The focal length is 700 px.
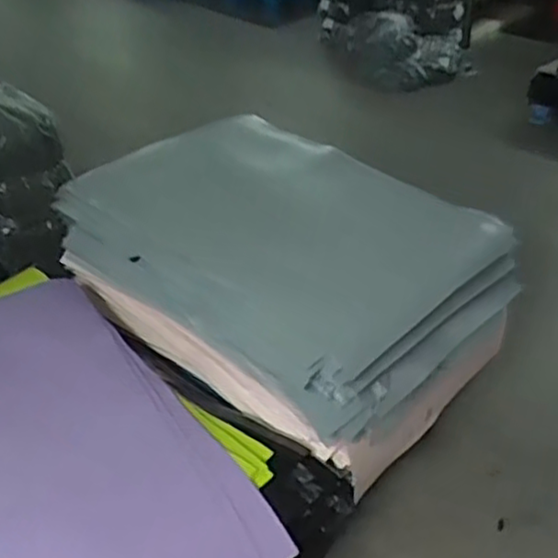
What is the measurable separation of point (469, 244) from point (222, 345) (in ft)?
1.711

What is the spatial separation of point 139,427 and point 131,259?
1.154 ft

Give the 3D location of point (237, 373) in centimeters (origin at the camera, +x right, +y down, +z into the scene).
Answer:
(-7.9, 18.1, 133.9)

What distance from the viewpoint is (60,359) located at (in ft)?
4.352

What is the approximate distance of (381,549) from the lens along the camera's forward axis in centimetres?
135.9

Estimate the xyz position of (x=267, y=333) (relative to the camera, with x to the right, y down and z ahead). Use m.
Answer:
(-0.021, 0.103, 1.322)

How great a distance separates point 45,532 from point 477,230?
37.09 inches

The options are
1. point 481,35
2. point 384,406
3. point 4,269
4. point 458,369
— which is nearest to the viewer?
point 384,406

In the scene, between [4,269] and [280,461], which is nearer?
[280,461]

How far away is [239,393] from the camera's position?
1365 millimetres

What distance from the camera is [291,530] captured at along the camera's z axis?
1.139 meters

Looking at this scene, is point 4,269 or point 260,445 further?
point 4,269

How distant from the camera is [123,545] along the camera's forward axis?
1.108 metres

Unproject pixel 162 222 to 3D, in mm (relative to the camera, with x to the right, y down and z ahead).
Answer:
(-245, -118, 1473)

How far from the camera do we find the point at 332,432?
3.960ft

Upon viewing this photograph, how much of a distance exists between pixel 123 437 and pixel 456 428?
0.748 metres

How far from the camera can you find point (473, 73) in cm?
266.8

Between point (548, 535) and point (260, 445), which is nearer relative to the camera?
point (260, 445)

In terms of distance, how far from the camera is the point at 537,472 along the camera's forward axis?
1578mm

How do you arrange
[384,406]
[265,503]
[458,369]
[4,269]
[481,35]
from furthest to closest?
[481,35], [4,269], [458,369], [384,406], [265,503]

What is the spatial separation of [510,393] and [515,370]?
87 millimetres

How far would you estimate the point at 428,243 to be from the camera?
1389mm

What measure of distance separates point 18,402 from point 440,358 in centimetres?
79.4
